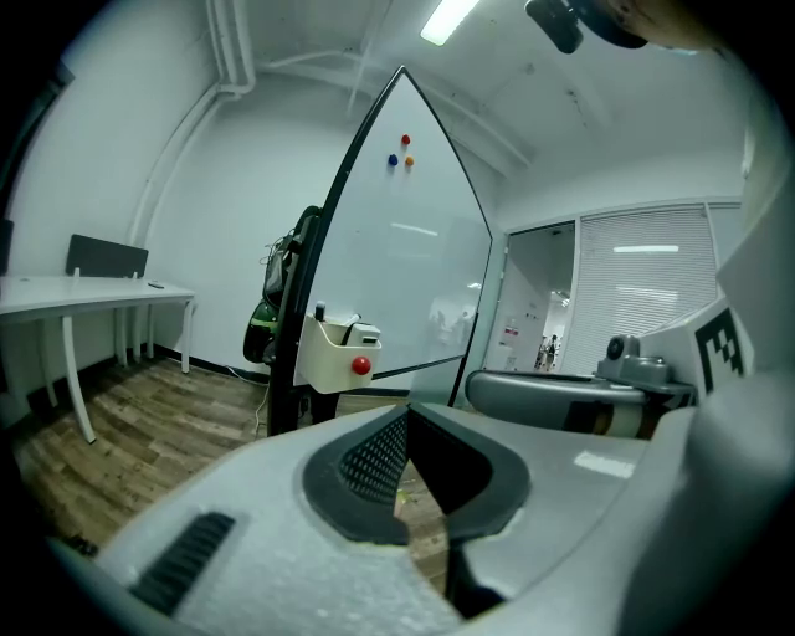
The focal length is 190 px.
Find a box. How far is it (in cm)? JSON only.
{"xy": [332, 354], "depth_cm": 26.4}
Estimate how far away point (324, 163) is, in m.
1.444
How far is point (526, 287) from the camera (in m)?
2.216
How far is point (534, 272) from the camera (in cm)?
205.8
